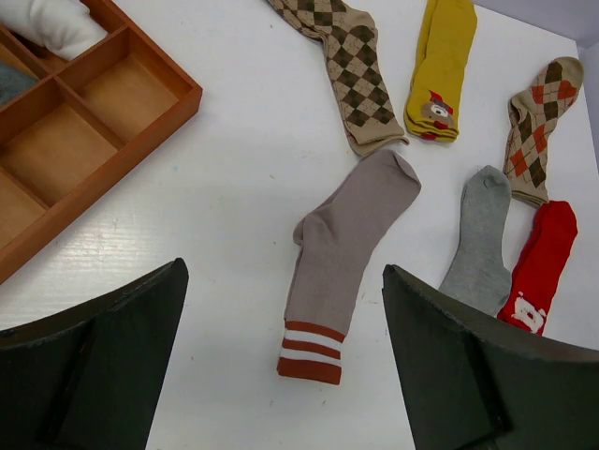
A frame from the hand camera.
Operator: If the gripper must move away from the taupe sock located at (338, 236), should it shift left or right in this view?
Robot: Left
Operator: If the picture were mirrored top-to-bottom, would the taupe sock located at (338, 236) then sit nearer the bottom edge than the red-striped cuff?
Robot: Yes
